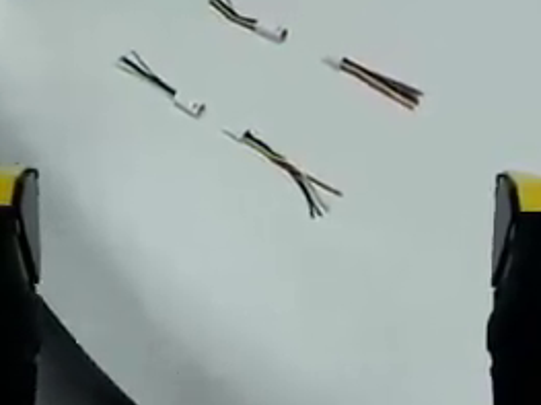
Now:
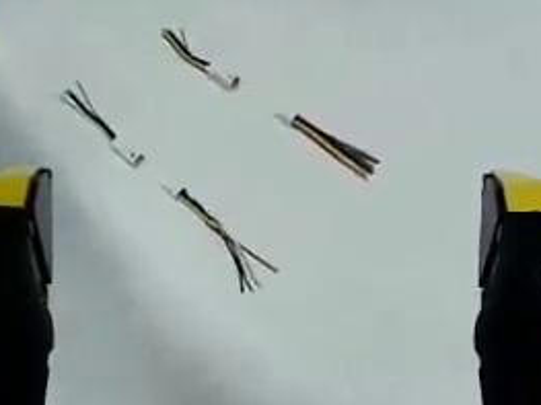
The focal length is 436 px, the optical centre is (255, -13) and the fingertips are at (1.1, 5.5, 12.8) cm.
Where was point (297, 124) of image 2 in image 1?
[344, 65]
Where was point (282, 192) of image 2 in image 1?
[338, 125]
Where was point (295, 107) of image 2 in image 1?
[340, 53]
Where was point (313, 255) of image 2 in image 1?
[373, 179]
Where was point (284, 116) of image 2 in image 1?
[332, 60]
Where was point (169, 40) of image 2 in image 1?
[216, 5]
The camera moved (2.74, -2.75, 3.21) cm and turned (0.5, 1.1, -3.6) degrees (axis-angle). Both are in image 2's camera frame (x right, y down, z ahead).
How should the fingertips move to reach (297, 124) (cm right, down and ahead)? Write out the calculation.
Match in image 1: (344, 65)
Lens distortion: small
With the camera's turn undone = (344, 65) rotated by (-0.5, -1.1, 3.6) degrees = (330, 74)
Disparity in y = 74 − 124 = -50 px
Pixels from centre = 74 − (-13) = 87 px
Depth = (focal length × move down − pixels from centre × move ahead) ÷ disparity = (436 × (-2.75) − 87 × 3.21) ÷ (-50) = (-1199 − 279.27) ÷ (-50) = -1478.27 ÷ (-50) = 29.6 cm
Right of the camera ≈ 3.0 cm
Down from the camera ≈ 9.6 cm
Offset = (right, down, depth) − fingertips = (3.0, 9.6, 29.6) − (1.1, 5.5, 12.8) = (1.9, 4.1, 16.8) cm
If I closed now, would that point be between the fingertips? no
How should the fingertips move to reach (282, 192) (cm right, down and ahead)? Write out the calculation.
Match in image 1: (338, 125)
Lens distortion: too large to triangulate
Depth by eye ≈ 24.6 cm
Right of the camera ≈ 1.7 cm
Down from the camera ≈ 12.6 cm
Offset = (right, down, depth) − fingertips = (1.7, 12.6, 24.6) − (1.1, 5.5, 12.8) = (0.6, 7.1, 11.8) cm
If I closed now, would that point be between the fingertips? no
